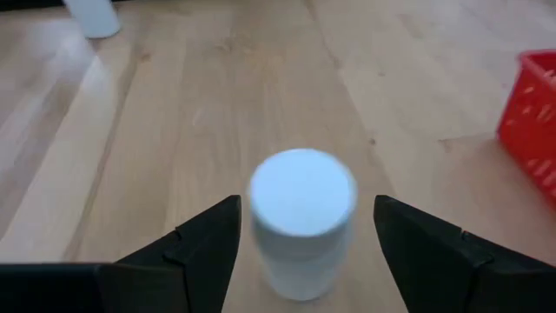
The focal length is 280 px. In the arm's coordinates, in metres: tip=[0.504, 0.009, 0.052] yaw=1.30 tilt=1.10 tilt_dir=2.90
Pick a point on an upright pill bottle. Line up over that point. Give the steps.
Upright pill bottle: pixel (302, 216)
Where the gripper would land: (306, 205)
Offset right in the image ~ -0.003 m
Offset up in the image ~ -0.013 m
Image right, in the arm's axes = (cos(yaw), sin(yaw)) = (cos(1.30), sin(1.30)) = (0.267, 0.964)
Image up, in the arm's axes = (-sin(yaw), cos(yaw)) = (-0.964, 0.267)
Move = offset right * image right + offset up * image up = -0.003 * (0.267, 0.964) + (-0.013) * (-0.964, 0.267) = (0.012, -0.006) m
New position = tip + move = (0.504, 0.009) + (0.012, -0.006) = (0.516, 0.003) m
Length of the move = sqrt(0.012**2 + (-0.006)**2) = 0.013 m
Lined up before moving (within 0.02 m)? 0.013 < 0.02, so yes
